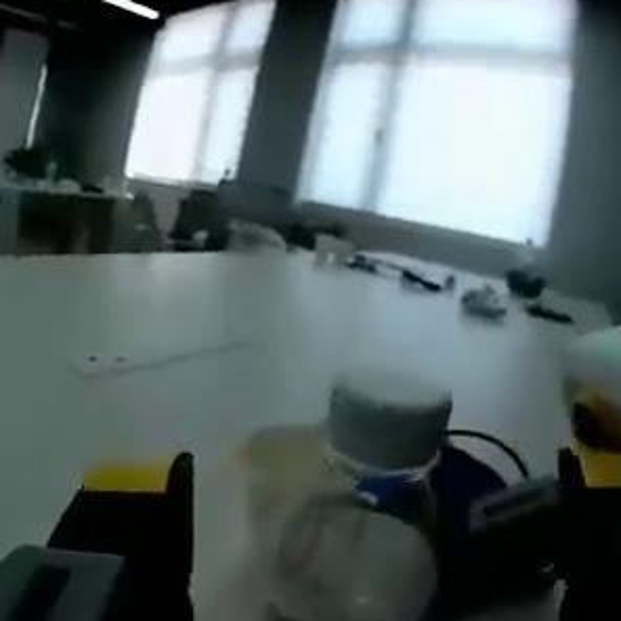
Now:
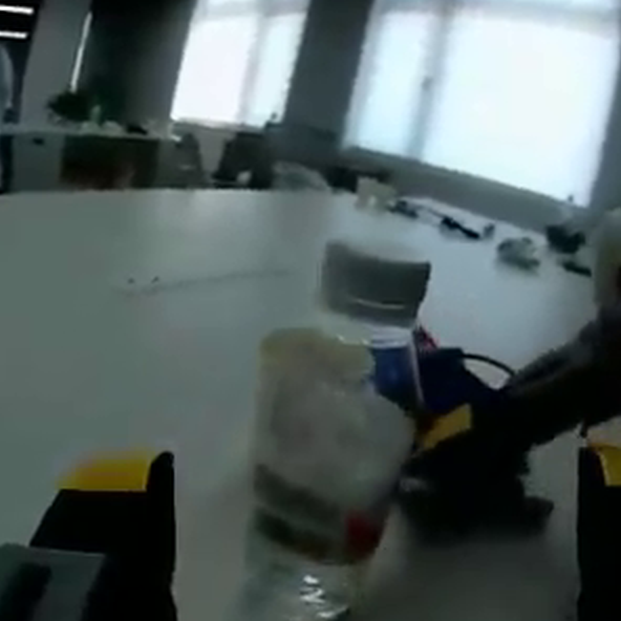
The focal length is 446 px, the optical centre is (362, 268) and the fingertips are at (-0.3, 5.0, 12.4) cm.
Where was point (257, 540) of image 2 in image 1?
out of view
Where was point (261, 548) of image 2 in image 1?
out of view
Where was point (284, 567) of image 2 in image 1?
out of view
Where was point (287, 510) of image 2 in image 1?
out of view
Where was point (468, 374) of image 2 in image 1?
[457, 451]
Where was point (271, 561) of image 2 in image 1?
out of view
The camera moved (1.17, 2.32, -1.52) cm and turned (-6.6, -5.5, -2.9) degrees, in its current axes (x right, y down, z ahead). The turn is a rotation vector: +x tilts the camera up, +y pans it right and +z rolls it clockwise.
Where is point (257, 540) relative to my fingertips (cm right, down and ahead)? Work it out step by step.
Same point in image 1: out of view, so can't triangulate
Depth ~ 14.3 cm
Right of the camera ~ -4.0 cm
Down from the camera ~ 10.3 cm
Offset = (right, down, depth) - fingertips = (-4.0, 10.3, 14.3) - (-0.3, 5.0, 12.4) = (-3.7, 5.3, 1.9) cm
Would closing now pinch that exact spot? no
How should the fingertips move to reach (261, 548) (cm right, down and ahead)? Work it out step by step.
Same point in image 1: out of view, so can't triangulate
Depth ~ 14.2 cm
Right of the camera ~ -3.9 cm
Down from the camera ~ 10.7 cm
Offset = (right, down, depth) - fingertips = (-3.9, 10.7, 14.2) - (-0.3, 5.0, 12.4) = (-3.6, 5.7, 1.8) cm
Would closing now pinch that exact spot? no
